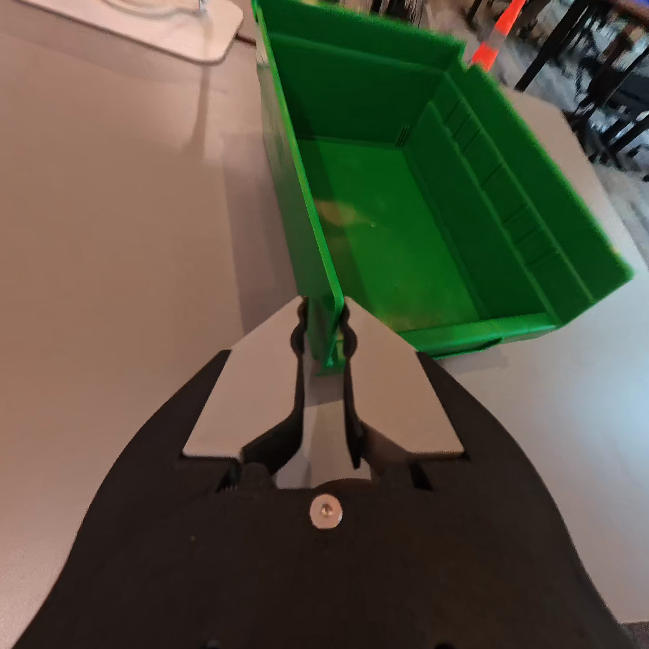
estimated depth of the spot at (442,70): 285 mm
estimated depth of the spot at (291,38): 235 mm
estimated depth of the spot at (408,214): 301 mm
